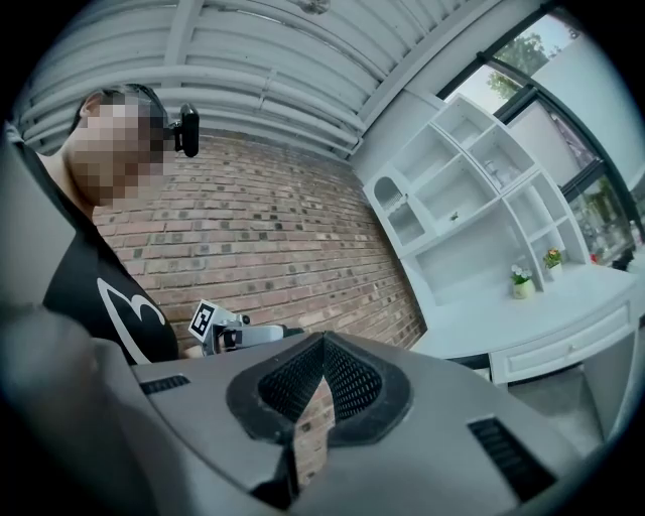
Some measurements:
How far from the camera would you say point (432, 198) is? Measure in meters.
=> 0.942 m
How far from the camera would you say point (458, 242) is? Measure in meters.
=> 0.880 m
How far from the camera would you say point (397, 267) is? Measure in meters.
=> 1.158 m
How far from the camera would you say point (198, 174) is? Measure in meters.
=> 0.625 m
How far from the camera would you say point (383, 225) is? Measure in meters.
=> 1.060 m
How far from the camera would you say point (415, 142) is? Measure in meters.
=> 0.818 m
